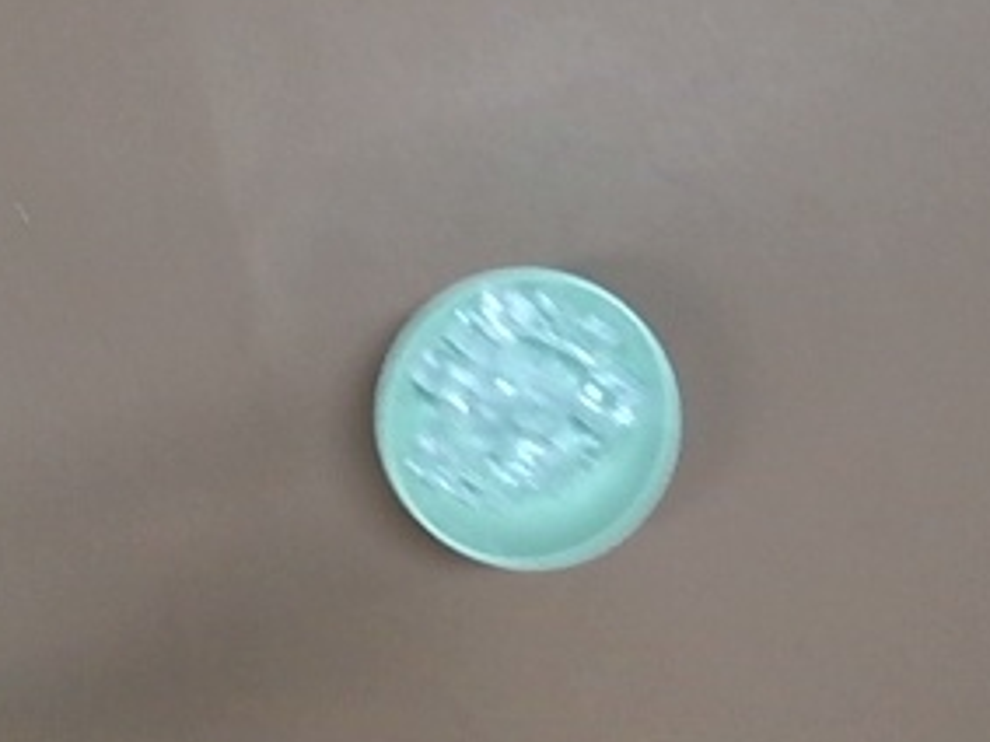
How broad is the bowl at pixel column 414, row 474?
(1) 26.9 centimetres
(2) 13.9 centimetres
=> (2)
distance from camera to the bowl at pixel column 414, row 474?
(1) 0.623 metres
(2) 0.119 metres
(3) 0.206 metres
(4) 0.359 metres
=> (1)
